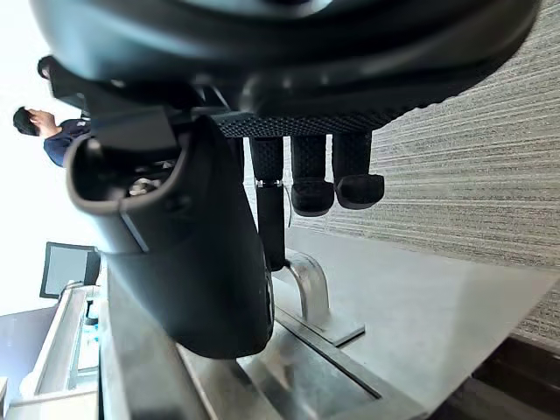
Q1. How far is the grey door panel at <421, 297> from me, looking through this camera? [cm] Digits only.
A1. 16.4

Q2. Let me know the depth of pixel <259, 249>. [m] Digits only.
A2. 0.082

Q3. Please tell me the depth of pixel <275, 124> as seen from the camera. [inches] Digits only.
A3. 3.2

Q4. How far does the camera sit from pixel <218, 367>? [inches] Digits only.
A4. 3.1

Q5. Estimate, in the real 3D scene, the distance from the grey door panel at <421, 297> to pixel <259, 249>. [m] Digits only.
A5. 0.131

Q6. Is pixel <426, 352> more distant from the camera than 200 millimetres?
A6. no

